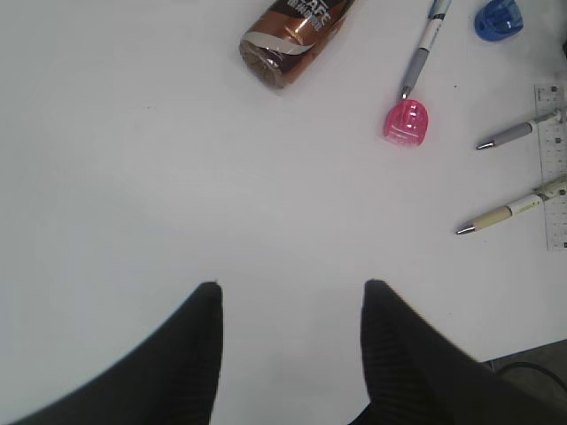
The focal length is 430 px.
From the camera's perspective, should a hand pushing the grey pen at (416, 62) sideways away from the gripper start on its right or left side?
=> Left
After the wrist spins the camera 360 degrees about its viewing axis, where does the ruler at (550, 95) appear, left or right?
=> Right
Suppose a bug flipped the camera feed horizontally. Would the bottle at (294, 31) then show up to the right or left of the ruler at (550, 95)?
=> Right
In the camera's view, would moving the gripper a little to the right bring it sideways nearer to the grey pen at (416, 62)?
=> Yes
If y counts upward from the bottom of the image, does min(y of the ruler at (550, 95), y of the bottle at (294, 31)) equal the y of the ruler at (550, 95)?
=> Yes
